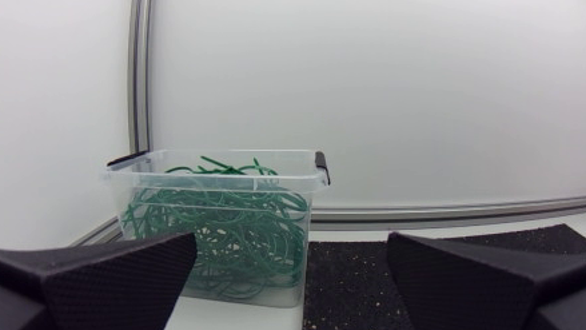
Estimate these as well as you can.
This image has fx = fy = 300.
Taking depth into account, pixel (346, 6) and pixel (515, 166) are 0.550 meters apart.
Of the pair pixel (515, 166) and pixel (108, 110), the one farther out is pixel (515, 166).
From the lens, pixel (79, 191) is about 0.430 meters away.
